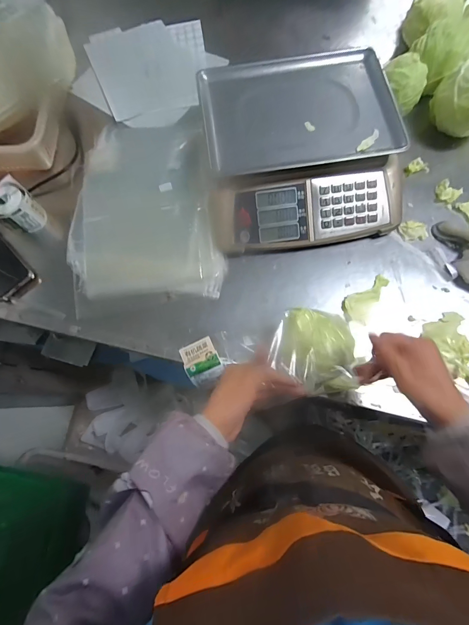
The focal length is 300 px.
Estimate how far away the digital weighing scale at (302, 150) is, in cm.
57.1
